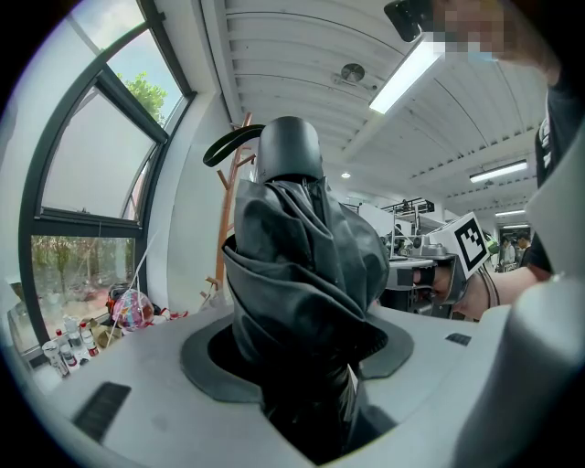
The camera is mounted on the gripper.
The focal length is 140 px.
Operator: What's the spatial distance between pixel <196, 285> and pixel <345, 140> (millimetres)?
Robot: Approximately 2795 millimetres.
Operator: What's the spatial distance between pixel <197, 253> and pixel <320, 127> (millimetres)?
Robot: Approximately 2296 millimetres.
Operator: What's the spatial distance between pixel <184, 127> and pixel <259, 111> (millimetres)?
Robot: Approximately 1150 millimetres.
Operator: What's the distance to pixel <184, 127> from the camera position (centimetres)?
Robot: Approximately 89.3 centimetres.
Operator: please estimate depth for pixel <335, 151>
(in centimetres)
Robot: Approximately 232.8 centimetres.
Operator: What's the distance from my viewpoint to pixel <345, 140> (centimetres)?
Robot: Approximately 200.7 centimetres.
